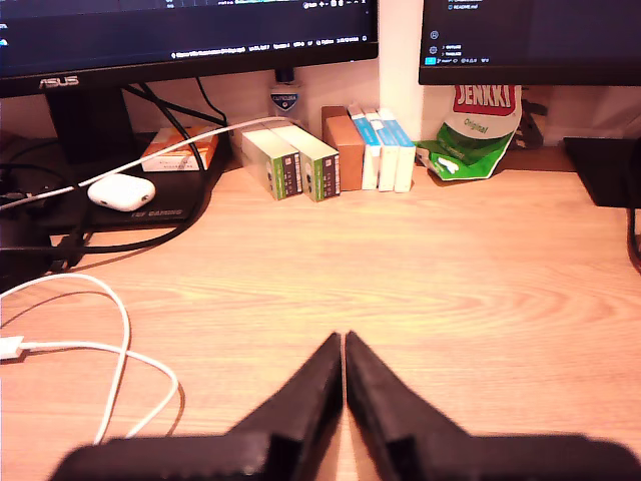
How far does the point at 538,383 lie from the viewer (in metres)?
0.27

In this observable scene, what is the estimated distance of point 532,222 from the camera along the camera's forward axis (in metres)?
0.43

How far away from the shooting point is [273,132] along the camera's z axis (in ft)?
1.74

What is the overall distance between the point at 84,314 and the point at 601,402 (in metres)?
0.35

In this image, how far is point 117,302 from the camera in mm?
347

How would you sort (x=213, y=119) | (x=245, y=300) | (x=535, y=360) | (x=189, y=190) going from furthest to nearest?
1. (x=213, y=119)
2. (x=189, y=190)
3. (x=245, y=300)
4. (x=535, y=360)

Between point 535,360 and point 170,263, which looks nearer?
point 535,360

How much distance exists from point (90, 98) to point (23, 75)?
0.08 meters

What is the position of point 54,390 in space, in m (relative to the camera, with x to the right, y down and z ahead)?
(-0.173, 0.088, 0.284)

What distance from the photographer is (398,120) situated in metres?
0.60

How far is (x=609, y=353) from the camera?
0.29 m

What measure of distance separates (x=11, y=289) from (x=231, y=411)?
8.75 inches

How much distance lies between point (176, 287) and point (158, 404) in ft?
0.38

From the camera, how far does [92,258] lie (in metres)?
0.41

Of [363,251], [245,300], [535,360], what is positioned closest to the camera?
[535,360]

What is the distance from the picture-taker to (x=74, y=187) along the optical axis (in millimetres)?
465

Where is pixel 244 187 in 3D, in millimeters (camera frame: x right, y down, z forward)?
(-100, -72, 522)

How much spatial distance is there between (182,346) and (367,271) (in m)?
0.15

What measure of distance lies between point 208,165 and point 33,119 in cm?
27.2

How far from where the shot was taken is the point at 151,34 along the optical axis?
42.8 centimetres

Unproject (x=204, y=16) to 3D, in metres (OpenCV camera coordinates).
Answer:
(-0.121, -0.223, 0.434)
